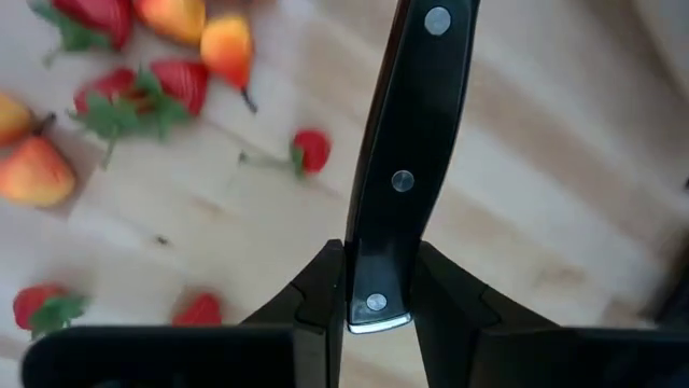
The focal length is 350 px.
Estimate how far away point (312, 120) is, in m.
0.214
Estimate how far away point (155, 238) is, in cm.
20.6
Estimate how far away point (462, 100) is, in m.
0.080
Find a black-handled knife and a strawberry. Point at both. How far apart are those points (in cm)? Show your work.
Black-handled knife: pixel (412, 124), depth ≈ 8.0 cm
Strawberry: pixel (46, 307), depth ≈ 18.5 cm
Difference across the image ≈ 19.1 cm
Depth difference = 18.5 - 8.0 = 10.5 cm
Total distance = √(difference across the image² + depth difference²) = √(19.1² + 10.5²) = 21.8 cm
